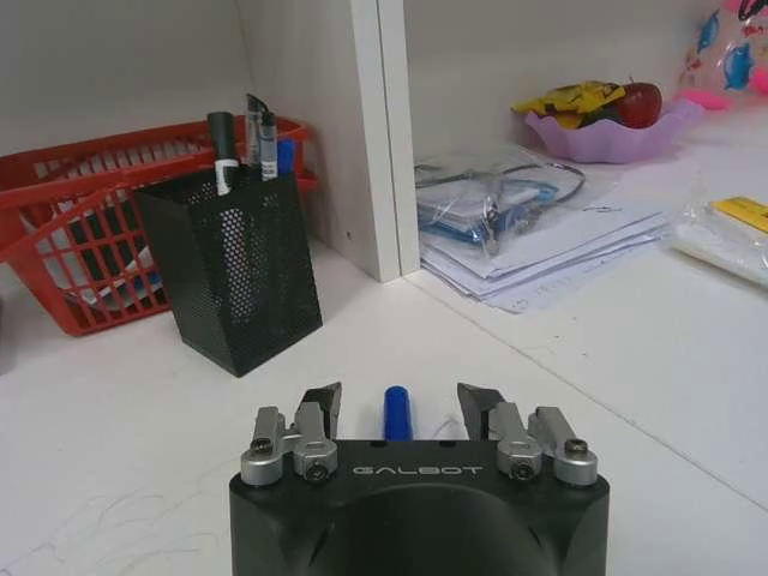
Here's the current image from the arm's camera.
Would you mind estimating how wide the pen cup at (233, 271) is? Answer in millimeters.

93mm

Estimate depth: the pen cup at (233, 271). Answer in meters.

0.263m

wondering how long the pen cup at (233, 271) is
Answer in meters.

0.131m

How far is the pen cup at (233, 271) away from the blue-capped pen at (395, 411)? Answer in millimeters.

118mm

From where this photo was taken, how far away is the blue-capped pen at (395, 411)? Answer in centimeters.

22.7cm

